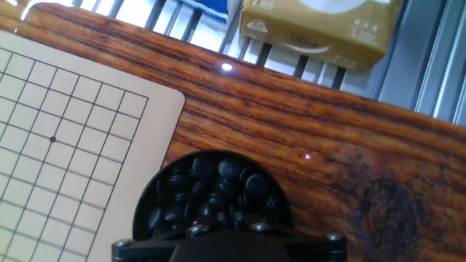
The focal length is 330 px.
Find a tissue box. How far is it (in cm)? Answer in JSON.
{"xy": [337, 31], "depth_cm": 28.3}
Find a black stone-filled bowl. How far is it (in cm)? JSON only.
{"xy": [212, 182], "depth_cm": 27.3}
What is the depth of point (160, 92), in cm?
32.5
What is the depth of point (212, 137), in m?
0.320
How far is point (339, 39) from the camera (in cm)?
28.6
